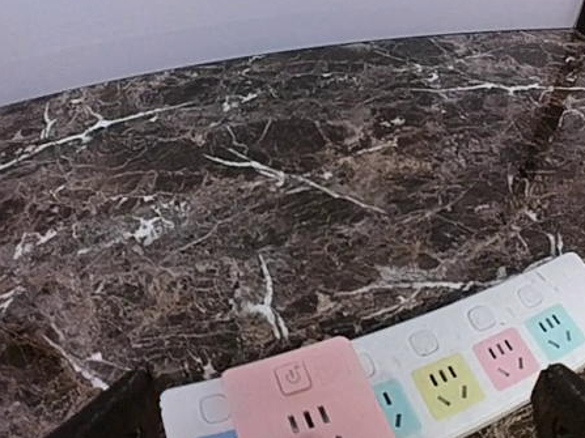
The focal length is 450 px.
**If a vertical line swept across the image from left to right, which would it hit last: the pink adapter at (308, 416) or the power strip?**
the power strip

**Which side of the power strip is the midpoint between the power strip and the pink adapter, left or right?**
left

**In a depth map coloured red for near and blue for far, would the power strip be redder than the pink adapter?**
no

